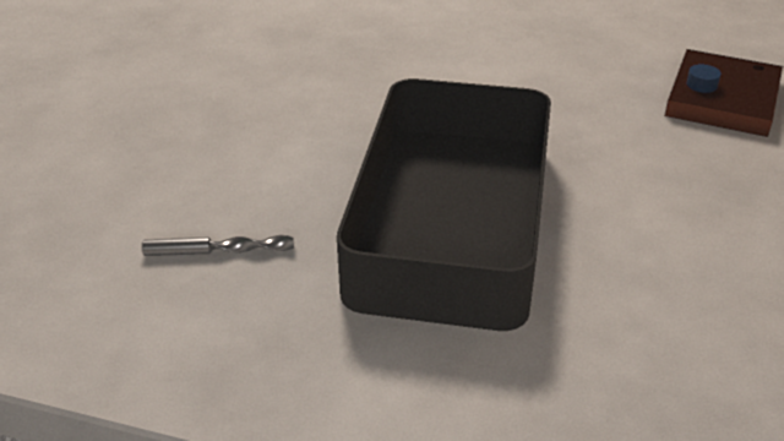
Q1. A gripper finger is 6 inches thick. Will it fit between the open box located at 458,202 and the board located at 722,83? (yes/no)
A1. No.

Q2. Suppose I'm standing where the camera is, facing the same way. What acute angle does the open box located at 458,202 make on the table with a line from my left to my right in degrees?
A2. 79

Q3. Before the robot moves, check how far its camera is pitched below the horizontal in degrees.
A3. 39

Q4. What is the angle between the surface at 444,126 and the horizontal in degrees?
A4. 90

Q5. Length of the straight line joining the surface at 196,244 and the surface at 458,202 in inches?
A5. 5

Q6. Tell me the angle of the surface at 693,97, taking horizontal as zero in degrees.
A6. 2

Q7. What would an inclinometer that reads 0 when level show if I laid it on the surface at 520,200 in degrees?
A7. 0

